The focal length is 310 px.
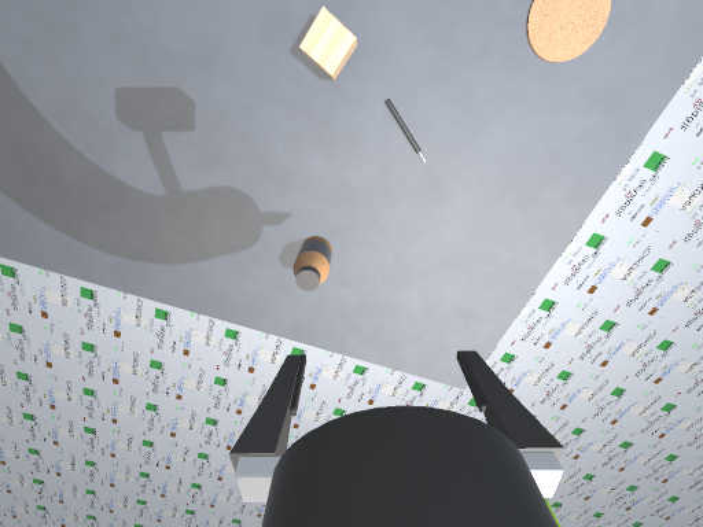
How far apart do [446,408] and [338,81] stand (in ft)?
6.244

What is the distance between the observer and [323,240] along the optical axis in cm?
45.4

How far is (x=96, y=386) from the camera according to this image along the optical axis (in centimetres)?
178.5

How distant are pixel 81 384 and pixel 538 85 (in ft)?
8.101

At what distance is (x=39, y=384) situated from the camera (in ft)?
5.863

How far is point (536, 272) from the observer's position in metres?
0.484

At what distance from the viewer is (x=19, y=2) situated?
1.140ft

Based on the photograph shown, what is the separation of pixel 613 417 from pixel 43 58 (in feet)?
8.891

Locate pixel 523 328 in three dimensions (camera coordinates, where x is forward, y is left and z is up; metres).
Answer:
(1.570, -0.886, -0.335)

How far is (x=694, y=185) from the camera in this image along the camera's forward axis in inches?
49.41

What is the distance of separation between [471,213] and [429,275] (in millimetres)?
114

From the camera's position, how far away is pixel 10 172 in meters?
0.429

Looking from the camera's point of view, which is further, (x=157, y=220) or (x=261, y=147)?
(x=157, y=220)

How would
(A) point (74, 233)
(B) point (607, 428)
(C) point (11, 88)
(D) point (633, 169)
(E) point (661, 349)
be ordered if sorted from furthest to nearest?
(B) point (607, 428) → (E) point (661, 349) → (D) point (633, 169) → (A) point (74, 233) → (C) point (11, 88)

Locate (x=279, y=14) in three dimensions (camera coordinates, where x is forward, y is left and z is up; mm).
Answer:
(349, 82, 285)

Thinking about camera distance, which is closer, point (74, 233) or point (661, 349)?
point (74, 233)

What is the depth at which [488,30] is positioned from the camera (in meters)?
0.353

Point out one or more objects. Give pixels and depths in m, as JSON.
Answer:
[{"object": "cube", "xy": [328, 43], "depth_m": 0.324}, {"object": "coaster", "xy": [565, 26], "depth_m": 0.347}, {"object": "bottle", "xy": [312, 262], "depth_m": 0.394}, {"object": "pen", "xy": [404, 128], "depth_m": 0.392}]
